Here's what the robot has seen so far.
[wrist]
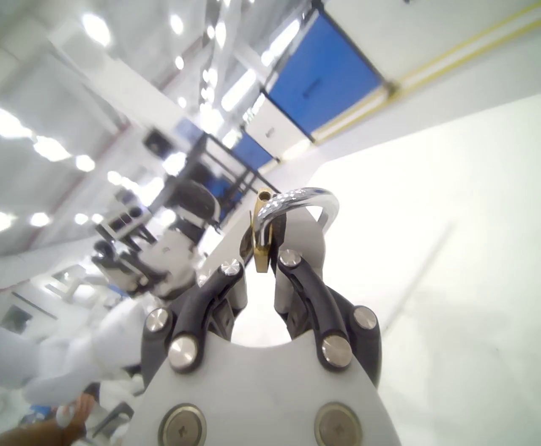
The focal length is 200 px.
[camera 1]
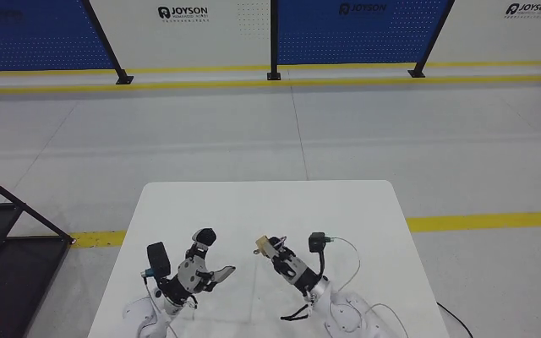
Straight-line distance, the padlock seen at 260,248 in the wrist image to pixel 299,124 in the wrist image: 338.2cm.
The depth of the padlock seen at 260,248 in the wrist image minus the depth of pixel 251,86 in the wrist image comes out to -448.8cm.
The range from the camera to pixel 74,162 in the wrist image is 373.9cm.
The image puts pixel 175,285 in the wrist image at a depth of 25.3cm.
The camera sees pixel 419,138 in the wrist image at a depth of 37.4cm.
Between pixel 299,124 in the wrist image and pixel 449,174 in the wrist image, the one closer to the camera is pixel 449,174 in the wrist image.
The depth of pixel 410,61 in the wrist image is 166.0cm.
